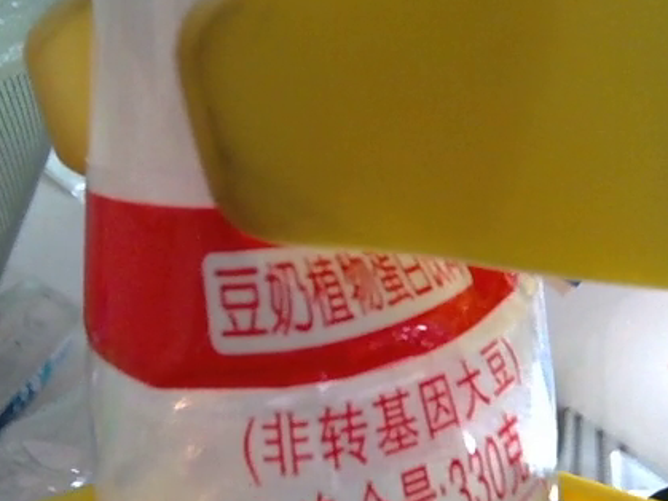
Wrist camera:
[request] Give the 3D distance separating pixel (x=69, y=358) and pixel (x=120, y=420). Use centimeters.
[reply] Somewhere around 35.2 centimeters.
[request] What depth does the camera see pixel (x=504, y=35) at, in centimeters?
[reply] Looks like 3.3 centimeters.
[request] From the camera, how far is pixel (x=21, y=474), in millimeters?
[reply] Roughly 282 millimeters.
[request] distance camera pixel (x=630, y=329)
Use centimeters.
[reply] That's 67.6 centimeters.
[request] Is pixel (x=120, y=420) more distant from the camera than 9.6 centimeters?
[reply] Nope.
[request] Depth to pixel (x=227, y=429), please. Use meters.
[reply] Close to 0.058 meters.
